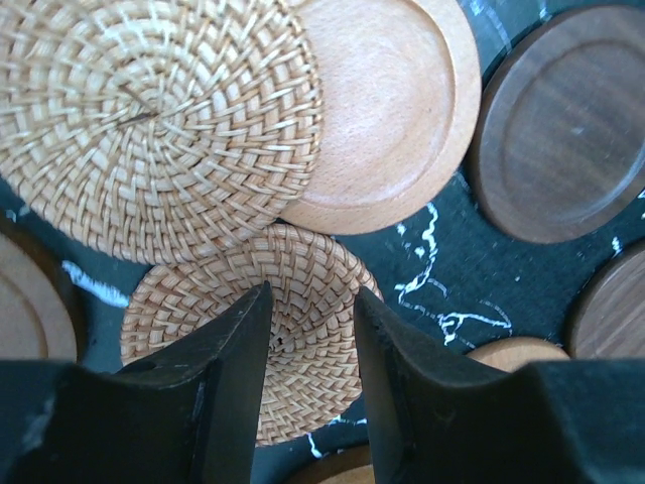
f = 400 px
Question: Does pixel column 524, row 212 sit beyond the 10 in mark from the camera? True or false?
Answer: false

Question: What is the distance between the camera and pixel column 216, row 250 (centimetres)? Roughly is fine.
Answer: I'd say 13 cm.

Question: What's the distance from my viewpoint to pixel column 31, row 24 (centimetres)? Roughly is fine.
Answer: Around 10 cm.

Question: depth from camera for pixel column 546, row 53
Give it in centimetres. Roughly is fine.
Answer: About 14 cm from the camera.

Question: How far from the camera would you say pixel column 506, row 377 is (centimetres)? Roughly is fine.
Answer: 4 cm or so.

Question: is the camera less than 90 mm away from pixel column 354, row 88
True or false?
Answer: false

